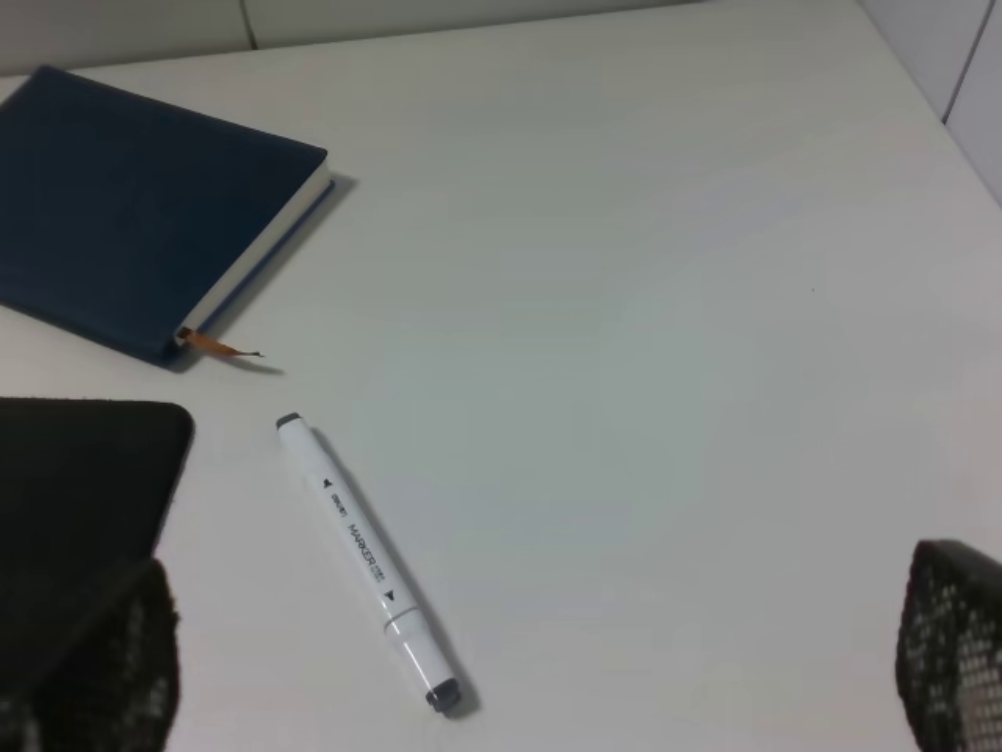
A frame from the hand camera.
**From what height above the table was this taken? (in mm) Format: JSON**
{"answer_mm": 362}

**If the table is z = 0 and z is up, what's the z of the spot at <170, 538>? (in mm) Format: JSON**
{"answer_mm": 0}

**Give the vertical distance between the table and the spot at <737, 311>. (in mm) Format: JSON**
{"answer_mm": 0}

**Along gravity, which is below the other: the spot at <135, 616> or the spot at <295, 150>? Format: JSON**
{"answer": "spot at <295, 150>"}

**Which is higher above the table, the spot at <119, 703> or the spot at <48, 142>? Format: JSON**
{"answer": "spot at <119, 703>"}

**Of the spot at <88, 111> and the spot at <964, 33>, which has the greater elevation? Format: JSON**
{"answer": "spot at <964, 33>"}

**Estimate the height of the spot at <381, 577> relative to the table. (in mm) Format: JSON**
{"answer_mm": 16}

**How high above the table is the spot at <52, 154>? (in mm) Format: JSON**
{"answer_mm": 20}

